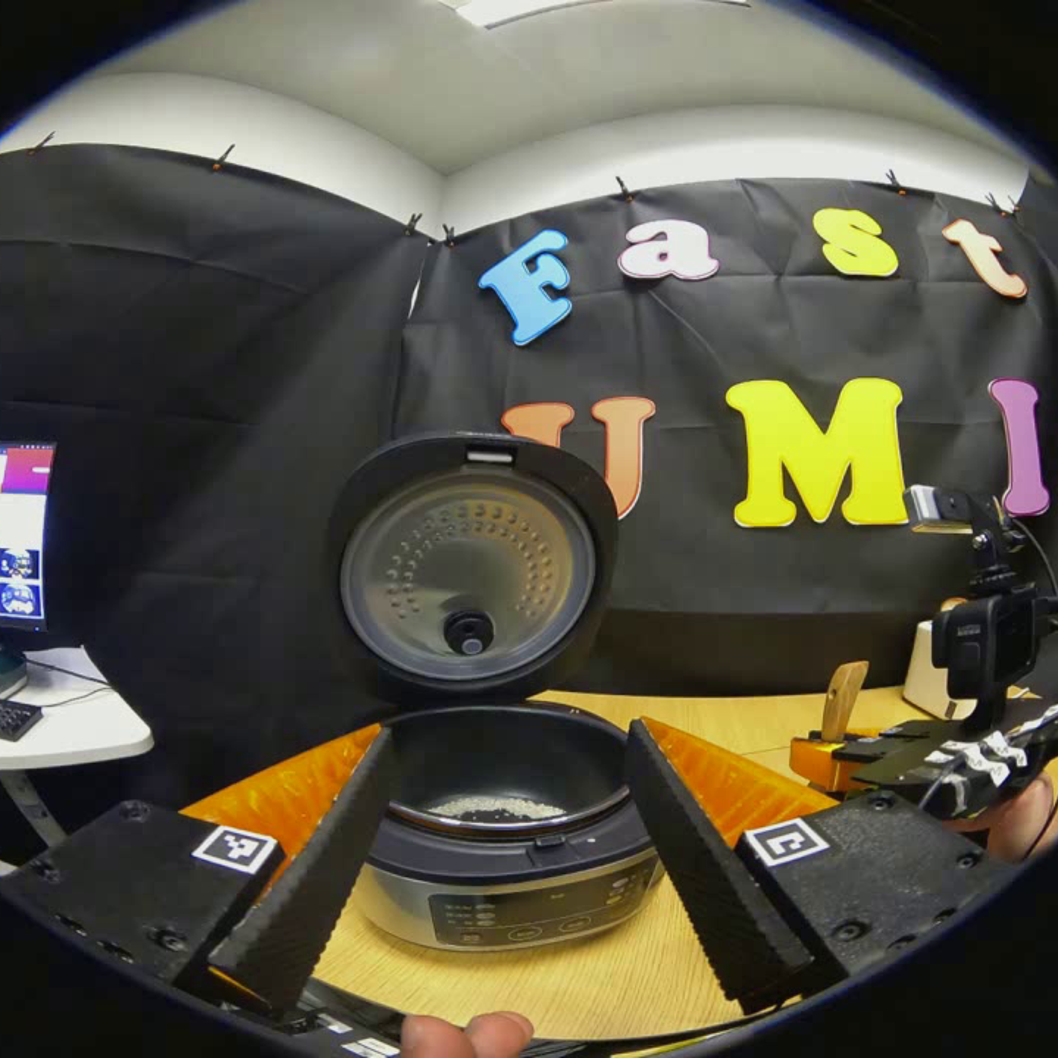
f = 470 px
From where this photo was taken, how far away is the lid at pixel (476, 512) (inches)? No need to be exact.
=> It's roughly 12 in from the lens.
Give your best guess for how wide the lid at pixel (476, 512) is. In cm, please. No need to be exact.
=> Probably around 20 cm.
